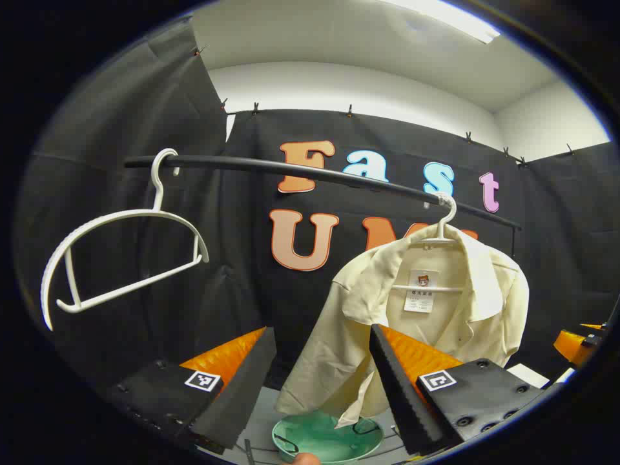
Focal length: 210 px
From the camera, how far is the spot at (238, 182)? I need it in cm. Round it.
120 cm

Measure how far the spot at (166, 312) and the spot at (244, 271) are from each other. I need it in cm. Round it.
58 cm

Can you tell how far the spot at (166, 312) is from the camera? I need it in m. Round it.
0.65 m

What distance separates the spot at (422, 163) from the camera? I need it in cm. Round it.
102 cm

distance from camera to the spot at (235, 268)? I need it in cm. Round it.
116 cm

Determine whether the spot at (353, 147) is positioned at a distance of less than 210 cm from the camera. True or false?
True

